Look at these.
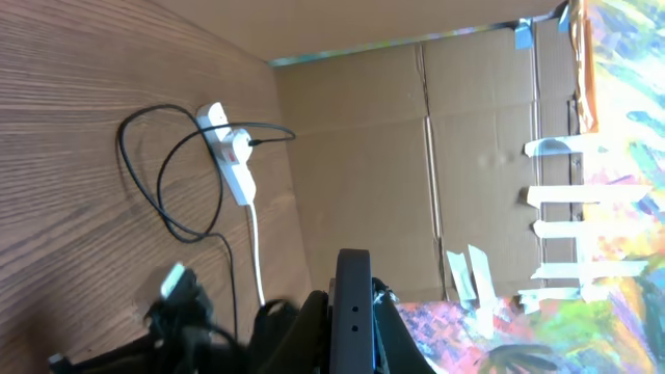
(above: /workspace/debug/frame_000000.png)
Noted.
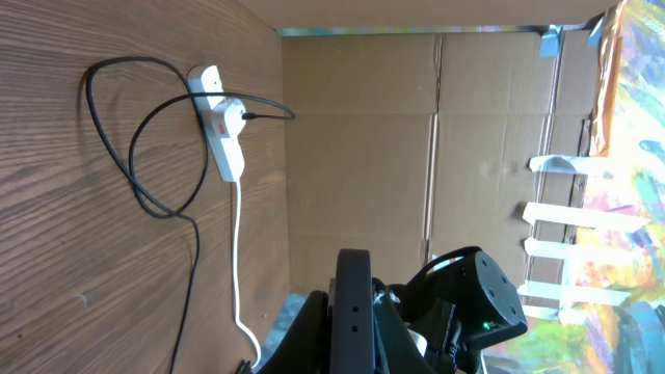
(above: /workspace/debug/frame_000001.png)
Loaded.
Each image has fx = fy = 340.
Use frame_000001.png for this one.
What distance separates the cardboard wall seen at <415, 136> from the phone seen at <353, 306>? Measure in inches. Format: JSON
{"result_in": 37.4}
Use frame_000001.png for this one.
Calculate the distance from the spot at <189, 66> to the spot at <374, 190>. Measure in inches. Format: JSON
{"result_in": 26.0}
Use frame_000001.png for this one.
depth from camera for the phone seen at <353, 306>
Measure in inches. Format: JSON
{"result_in": 3.2}
